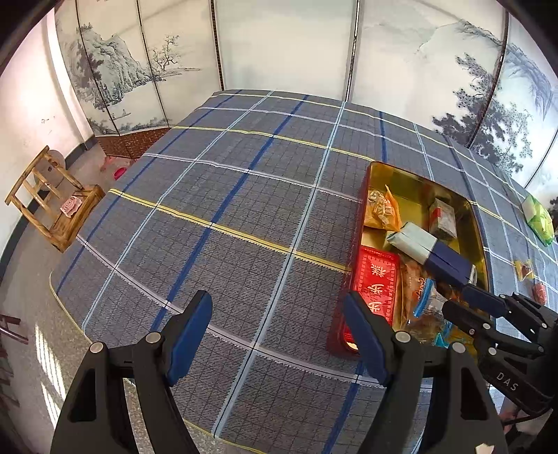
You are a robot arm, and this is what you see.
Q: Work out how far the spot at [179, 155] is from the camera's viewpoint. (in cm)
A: 34.5 cm
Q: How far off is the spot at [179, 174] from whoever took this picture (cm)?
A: 31.3 cm
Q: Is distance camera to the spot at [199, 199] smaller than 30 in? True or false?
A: true
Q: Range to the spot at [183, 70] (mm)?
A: 676 mm
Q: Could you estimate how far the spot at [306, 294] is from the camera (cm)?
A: 20.8 cm
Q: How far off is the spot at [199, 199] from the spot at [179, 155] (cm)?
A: 13.8 cm
